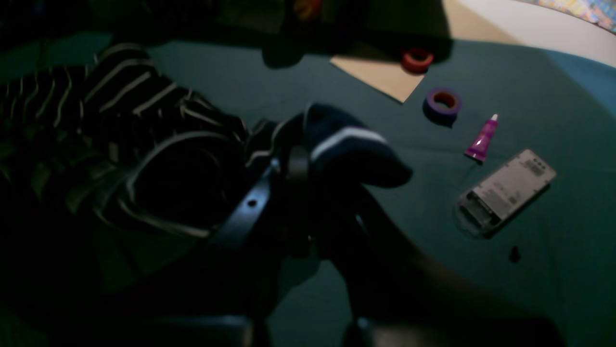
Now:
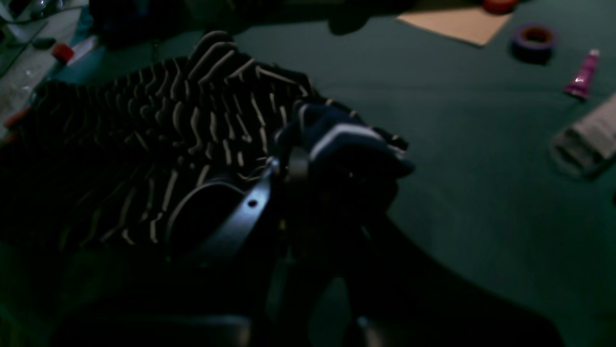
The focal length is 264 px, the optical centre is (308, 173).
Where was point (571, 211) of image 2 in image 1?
[472, 267]
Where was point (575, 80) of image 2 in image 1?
[476, 143]
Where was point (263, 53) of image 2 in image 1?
[186, 76]
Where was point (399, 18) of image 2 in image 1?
[333, 61]
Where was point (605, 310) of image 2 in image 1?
out of view
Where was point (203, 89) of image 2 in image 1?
[106, 117]
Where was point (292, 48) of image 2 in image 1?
[221, 75]
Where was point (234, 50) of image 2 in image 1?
[150, 71]
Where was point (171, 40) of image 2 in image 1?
[62, 39]
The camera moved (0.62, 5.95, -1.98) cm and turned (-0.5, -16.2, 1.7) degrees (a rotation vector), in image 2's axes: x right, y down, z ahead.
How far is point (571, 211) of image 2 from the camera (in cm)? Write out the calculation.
Same point in image 1: (472, 267)
Lens distortion: small
With the camera's turn undone = (472, 267) rotated by (0.5, 16.2, -1.7) degrees = (605, 282)
Disparity in y = 282 - 211 = 71 px
Pixels from centre = 282 - 173 = 109 px
Depth = (focal length * move down - pixels from centre * move ahead) / disparity = (264 * 5.95 - 109 * (-1.98)) / 71 = (1570.8 - (-215.82)) / 71 = 1786.62 / 71 = 25.2 cm
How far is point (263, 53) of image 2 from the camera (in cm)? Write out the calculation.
Same point in image 1: (186, 76)
Lens distortion: small
With the camera's turn undone = (186, 76) rotated by (0.5, 16.2, -1.7) degrees = (265, 84)
Disparity in y = 84 - 53 = 31 px
Pixels from centre = 84 - 173 = -89 px
Depth = (focal length * move down - pixels from centre * move ahead) / disparity = (264 * 5.95 - (-89) * (-1.98)) / 31 = (1570.8 - 176.22) / 31 = 1394.58 / 31 = 45.0 cm
